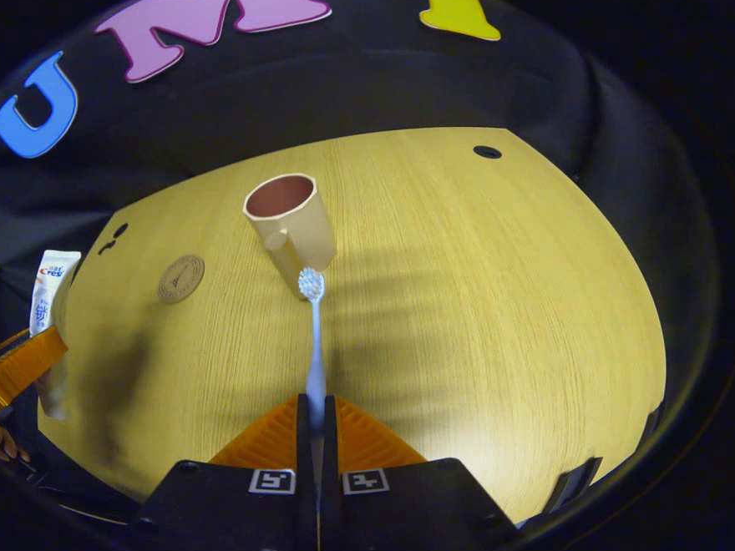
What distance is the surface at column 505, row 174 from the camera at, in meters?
I'd say 0.370 m.
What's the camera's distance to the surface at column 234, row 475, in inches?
It's roughly 2.1 in from the lens.
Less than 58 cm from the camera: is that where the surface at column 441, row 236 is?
Yes
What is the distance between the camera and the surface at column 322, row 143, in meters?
Its depth is about 0.493 m.
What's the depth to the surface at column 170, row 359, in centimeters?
The surface at column 170, row 359 sits about 24.4 cm away.
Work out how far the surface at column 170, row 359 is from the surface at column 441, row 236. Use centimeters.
The distance is about 36.7 cm.
